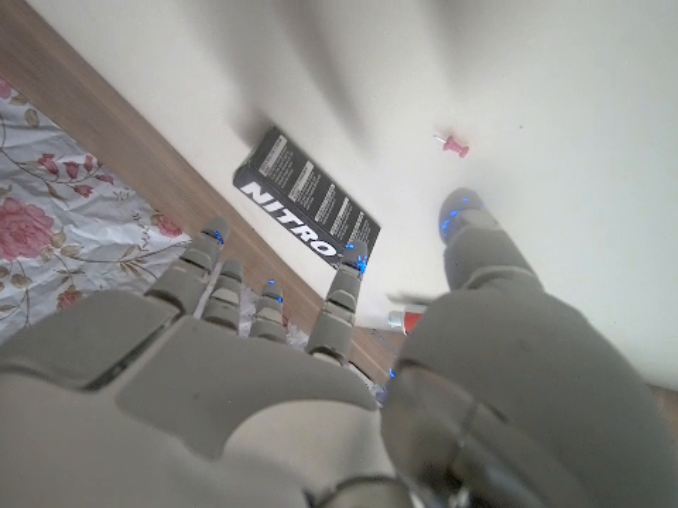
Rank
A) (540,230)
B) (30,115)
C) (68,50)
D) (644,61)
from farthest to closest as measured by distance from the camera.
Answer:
(30,115), (68,50), (540,230), (644,61)

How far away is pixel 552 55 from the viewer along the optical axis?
0.508ft

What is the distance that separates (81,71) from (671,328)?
1.840 ft

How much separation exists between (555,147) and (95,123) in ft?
1.566

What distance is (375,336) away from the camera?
58.8 centimetres

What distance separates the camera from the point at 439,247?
0.956 feet

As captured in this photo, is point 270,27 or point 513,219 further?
point 513,219

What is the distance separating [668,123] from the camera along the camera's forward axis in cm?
16.0

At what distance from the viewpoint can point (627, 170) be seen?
182 mm

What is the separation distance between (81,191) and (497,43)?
0.553m

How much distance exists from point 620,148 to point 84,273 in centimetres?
60.6

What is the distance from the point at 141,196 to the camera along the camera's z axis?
0.510 meters

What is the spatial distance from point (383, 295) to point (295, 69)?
276 millimetres

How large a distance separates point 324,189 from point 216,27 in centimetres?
12.5

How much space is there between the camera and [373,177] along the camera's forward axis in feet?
0.831

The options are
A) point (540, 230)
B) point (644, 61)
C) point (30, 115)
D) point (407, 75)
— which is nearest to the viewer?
point (644, 61)

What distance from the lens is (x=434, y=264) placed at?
31.6cm

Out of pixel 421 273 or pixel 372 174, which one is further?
pixel 421 273

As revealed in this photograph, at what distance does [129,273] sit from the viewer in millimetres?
496

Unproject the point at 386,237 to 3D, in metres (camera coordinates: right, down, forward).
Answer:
(0.044, -0.014, 0.311)

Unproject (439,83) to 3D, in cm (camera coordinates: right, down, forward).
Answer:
(5.3, -8.5, 18.1)

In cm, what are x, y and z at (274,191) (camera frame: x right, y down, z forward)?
(-5.0, -4.4, 23.8)
